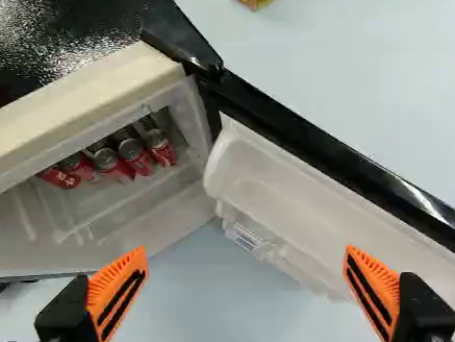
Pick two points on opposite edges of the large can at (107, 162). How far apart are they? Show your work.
Physical span ≈ 9.3 cm
Edges: (97, 151), (126, 182)
Apparent span = √((126 − 97)² + (182 − 151)²) = 42 px
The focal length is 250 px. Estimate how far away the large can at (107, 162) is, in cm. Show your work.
Distance = focal length × physical span ÷ apparent span = 250 × 9.3 ÷ 42 = 55.4 cm
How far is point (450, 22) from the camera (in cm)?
128.5
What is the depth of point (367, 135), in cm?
113.7
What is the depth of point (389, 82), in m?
1.21
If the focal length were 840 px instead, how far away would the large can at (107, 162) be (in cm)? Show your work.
Distance = focal length × physical span ÷ apparent span = 840 × 9.3 ÷ 42 = 186.0 cm
